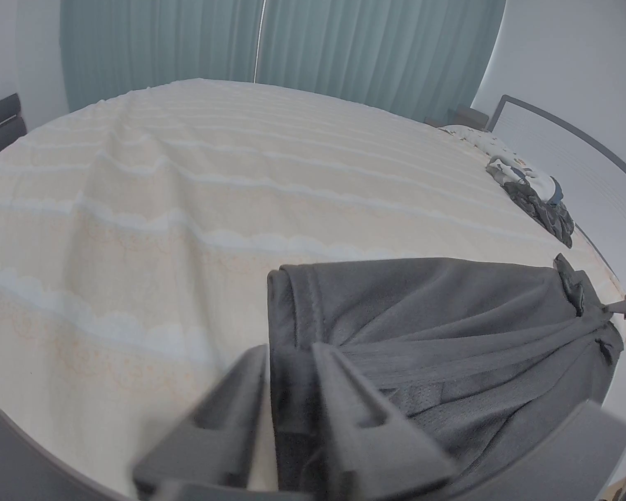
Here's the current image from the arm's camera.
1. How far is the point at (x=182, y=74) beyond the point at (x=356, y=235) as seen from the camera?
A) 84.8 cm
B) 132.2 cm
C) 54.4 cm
A)
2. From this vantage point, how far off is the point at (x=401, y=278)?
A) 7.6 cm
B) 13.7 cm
B)
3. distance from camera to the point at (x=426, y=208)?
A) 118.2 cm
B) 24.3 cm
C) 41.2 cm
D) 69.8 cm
B)
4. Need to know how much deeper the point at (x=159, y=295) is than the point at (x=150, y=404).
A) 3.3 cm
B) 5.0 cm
A)
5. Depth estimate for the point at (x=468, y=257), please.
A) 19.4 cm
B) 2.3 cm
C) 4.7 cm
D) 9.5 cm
A)
